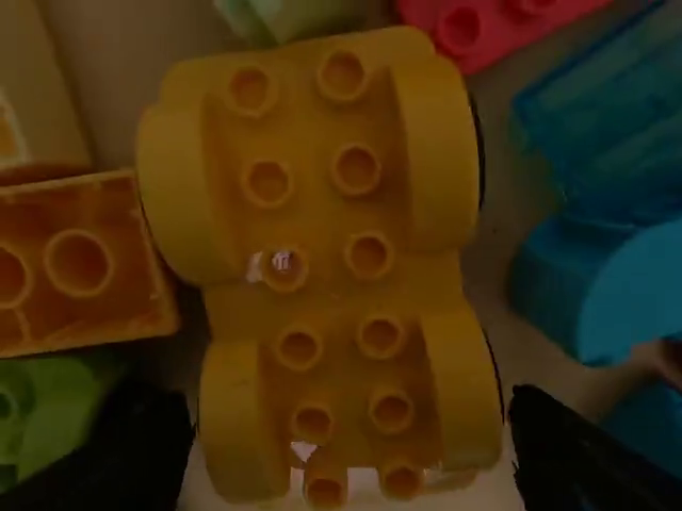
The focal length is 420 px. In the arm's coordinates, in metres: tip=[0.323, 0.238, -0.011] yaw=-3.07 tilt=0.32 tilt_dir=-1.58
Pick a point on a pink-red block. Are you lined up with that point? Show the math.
Pink-red block: pixel (501, 23)
Going straight down, the gripper lands at: (352, 410)
Offset right in the picture ≈ 0.031 m
Offset up in the picture ≈ 0.082 m
Picture right, in the arm's axes = (cos(yaw), sin(yaw)) = (cos(-3.07), sin(-3.07)) = (-0.997, -0.072)
Picture up, in the arm's axes = (-sin(yaw), cos(yaw)) = (0.072, -0.997)
Move = offset right * picture right + offset up * picture up = 0.031 * (-0.997, -0.072) + 0.082 * (0.072, -0.997) = (-0.025, -0.084) m
Goal = tip + move = (0.323, 0.238) + (-0.025, -0.084) = (0.298, 0.154) m
Distance to move = sqrt((-0.025)^2 + (-0.084)^2) = 0.088 m
Lined up (within 0.02 m)? 0.088 >= 0.02, so no
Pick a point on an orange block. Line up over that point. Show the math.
Orange block: pixel (80, 264)
Going straight down, the gripper lands at: (352, 410)
Offset right in the picture ≈ -0.053 m
Offset up in the picture ≈ 0.035 m
Picture right, in the arm's axes = (cos(yaw), sin(yaw)) = (cos(-3.07), sin(-3.07)) = (-0.997, -0.072)
Picture up, in the arm's axes = (-sin(yaw), cos(yaw)) = (0.072, -0.997)
Move = offset right * picture right + offset up * picture up = -0.053 * (-0.997, -0.072) + 0.035 * (0.072, -0.997) = (0.055, -0.031) m
Goal = tip + move = (0.323, 0.238) + (0.055, -0.031) = (0.378, 0.207) m
Distance to move = sqrt(0.055^2 + (-0.031)^2) = 0.063 m
Lined up to begin with (within 0.02 m)? 0.063 >= 0.02, so no
